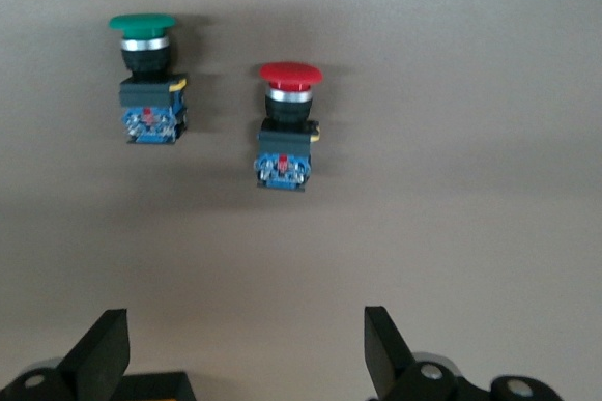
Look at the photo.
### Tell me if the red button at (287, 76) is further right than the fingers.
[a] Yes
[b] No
a

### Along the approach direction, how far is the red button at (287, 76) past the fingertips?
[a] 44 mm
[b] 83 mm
b

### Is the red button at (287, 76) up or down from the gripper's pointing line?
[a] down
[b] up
b

